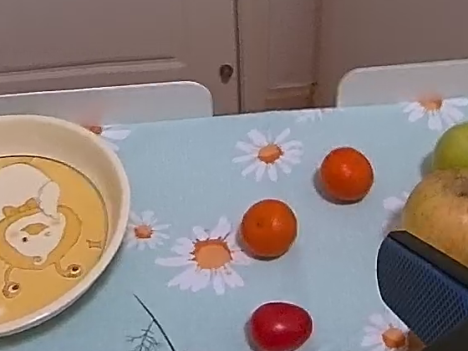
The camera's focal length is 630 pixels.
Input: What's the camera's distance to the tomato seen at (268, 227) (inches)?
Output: about 15.4 inches
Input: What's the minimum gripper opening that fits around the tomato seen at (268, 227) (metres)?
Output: about 0.037 metres
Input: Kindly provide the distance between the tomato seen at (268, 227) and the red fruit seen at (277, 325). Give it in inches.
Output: about 2.8 inches
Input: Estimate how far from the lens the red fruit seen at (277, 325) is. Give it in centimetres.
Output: about 33.8 centimetres
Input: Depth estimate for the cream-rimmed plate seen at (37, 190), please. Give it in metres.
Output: about 0.462 metres
